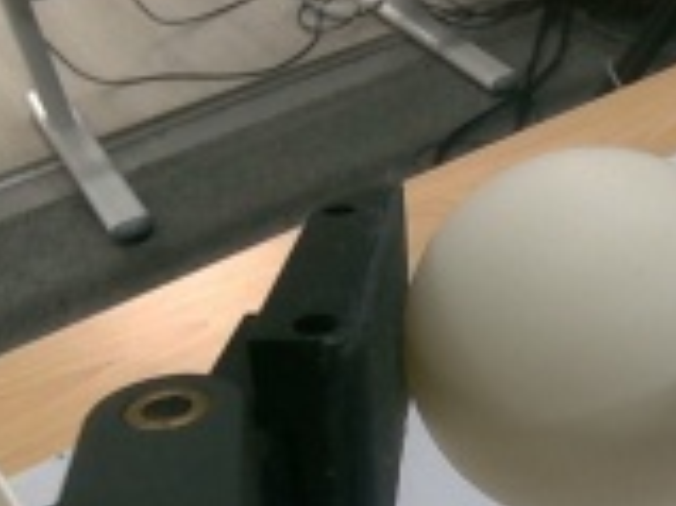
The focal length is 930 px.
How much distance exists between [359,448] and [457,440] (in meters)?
0.022

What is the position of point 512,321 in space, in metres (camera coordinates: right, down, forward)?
(0.019, 0.007, 0.099)

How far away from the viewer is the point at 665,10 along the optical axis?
1616 millimetres

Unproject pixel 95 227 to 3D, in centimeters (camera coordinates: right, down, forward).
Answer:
(-40.3, -3.9, 171.5)

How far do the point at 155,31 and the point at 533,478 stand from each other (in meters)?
2.273

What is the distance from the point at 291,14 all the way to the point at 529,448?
2271 mm

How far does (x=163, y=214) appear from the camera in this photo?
1.719 m

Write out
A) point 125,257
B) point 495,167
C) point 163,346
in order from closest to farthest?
point 163,346 < point 495,167 < point 125,257

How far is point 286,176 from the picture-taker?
5.830 ft

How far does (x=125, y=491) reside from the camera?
7.0 cm

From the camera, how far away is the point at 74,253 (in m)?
1.665

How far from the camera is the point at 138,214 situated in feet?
5.442

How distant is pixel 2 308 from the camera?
157.5cm

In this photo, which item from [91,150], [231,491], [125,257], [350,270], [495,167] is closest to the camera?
[231,491]

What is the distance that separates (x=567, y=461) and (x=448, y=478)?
0.967 ft

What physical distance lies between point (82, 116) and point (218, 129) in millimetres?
279

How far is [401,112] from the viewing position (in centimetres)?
191.8

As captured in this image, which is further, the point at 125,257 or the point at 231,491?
the point at 125,257

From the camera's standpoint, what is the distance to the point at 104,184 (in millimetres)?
1729

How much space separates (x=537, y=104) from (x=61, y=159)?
90.4 centimetres

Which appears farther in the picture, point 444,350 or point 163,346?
point 163,346

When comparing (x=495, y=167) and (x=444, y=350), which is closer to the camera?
(x=444, y=350)

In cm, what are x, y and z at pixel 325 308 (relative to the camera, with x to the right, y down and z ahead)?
(-0.1, 0.5, 8.7)
